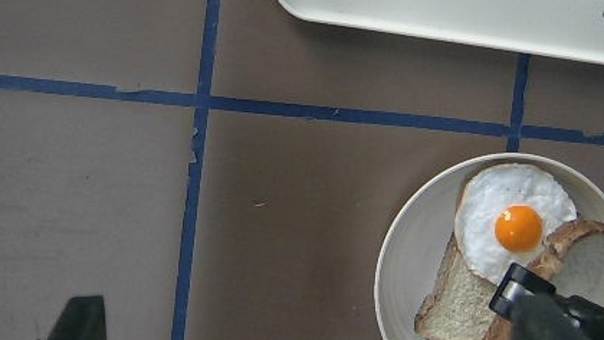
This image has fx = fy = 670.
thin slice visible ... YES
